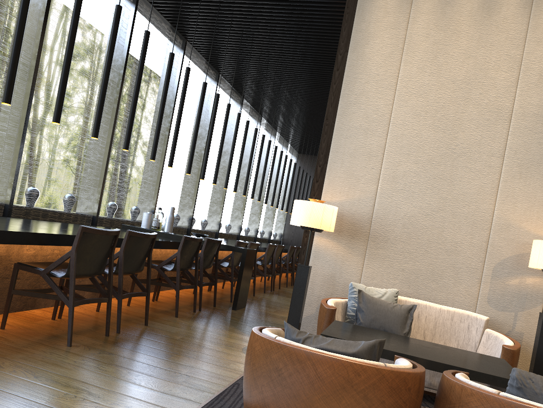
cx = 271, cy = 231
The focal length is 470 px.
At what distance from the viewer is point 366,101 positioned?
419 centimetres

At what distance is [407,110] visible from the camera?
4.09m

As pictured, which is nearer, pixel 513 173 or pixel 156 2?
pixel 513 173

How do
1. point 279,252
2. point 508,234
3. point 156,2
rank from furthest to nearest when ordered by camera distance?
1. point 279,252
2. point 156,2
3. point 508,234

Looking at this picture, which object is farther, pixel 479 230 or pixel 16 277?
pixel 479 230

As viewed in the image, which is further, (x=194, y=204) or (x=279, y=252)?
(x=194, y=204)

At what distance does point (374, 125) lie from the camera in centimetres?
416

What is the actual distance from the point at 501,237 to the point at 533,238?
0.77ft

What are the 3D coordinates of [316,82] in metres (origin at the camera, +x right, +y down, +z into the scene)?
(0.84, -2.80, 8.83)

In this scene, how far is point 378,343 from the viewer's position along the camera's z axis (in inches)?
72.8

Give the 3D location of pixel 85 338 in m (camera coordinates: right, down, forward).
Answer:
(-1.37, 0.78, 3.46)

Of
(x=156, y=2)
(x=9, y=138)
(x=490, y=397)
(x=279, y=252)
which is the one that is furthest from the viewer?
(x=279, y=252)

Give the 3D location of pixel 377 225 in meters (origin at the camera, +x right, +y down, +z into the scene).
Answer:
(0.93, -0.06, 4.11)

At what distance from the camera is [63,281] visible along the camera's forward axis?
12.4 feet

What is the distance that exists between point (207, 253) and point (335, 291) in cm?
183

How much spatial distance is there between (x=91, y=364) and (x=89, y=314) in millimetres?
1357

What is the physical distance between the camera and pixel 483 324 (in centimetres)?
360

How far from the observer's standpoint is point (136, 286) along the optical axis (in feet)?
18.1

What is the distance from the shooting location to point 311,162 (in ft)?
54.1

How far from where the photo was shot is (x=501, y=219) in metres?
3.85

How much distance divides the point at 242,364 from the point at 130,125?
110 inches

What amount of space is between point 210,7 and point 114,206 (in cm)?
315

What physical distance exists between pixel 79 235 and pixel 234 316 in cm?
249
